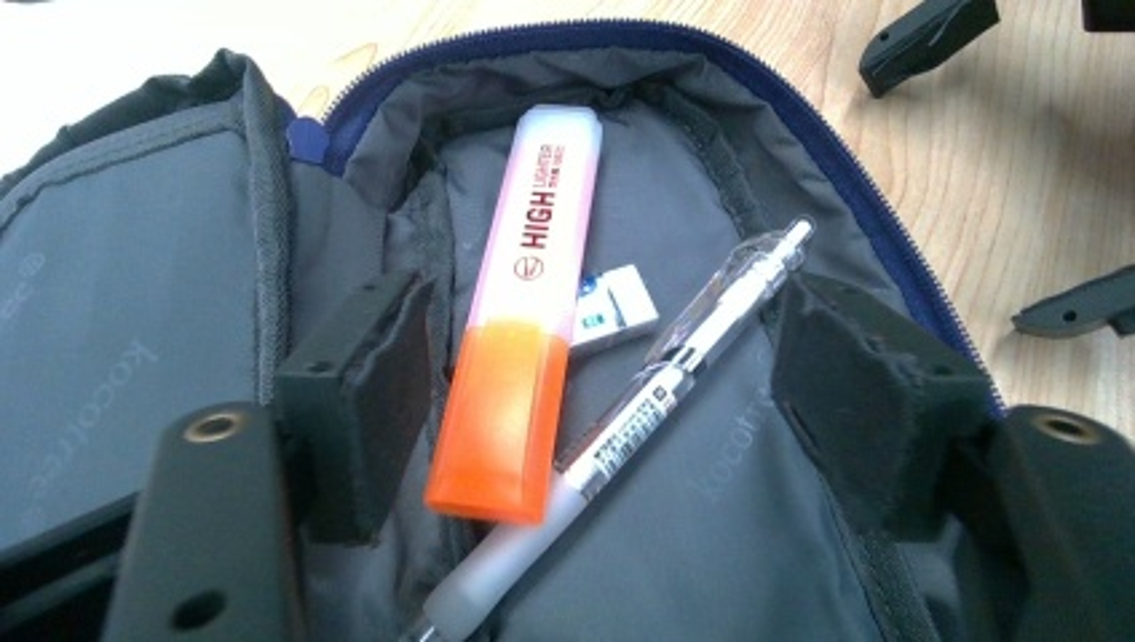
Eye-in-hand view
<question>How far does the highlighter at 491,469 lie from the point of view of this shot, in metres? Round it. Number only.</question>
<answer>0.12</answer>
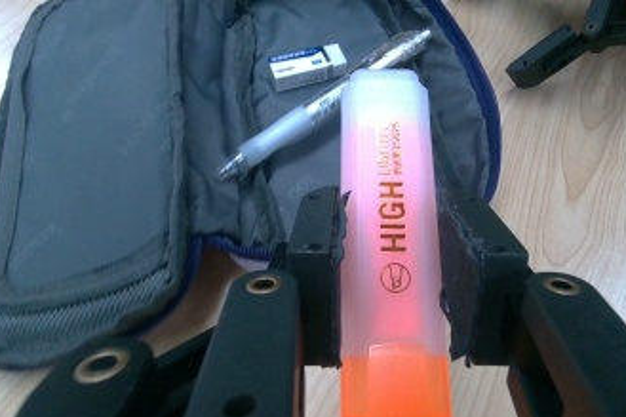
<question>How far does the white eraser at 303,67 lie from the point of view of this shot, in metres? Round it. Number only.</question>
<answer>0.23</answer>
